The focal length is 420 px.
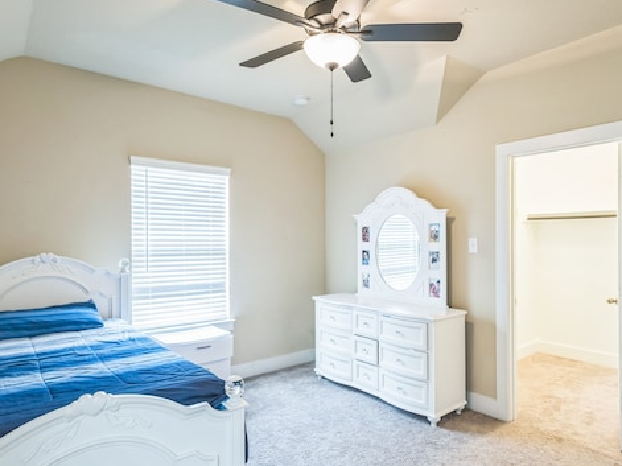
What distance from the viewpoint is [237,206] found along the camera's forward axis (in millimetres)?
4190

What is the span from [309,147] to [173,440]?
359 cm

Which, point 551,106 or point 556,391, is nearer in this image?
point 551,106

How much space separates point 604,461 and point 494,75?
271 centimetres

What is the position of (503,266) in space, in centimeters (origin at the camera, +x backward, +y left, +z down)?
(-308, -145, 25)

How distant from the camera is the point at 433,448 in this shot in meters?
2.69

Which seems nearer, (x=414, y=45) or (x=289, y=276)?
(x=414, y=45)

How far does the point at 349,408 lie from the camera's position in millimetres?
3335

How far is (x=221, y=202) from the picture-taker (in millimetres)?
4111

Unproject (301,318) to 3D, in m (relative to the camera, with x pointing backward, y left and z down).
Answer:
(-4.64, 0.10, 0.95)

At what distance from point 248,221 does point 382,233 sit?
1343mm

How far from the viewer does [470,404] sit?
327 cm

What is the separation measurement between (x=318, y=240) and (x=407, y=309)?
5.37 ft

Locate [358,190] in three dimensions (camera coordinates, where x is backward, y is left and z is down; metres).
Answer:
(-4.38, -0.50, -0.44)

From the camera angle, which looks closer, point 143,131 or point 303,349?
point 143,131

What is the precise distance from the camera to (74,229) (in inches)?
132

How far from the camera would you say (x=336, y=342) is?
383 centimetres

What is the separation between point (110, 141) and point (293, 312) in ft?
7.92

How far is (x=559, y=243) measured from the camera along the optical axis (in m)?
4.59

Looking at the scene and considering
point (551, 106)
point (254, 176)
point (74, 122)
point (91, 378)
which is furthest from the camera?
point (254, 176)

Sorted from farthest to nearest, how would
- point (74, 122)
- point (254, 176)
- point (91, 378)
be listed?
point (254, 176)
point (74, 122)
point (91, 378)

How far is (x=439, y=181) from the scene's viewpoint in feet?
11.7

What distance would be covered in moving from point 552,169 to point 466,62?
2.23 meters
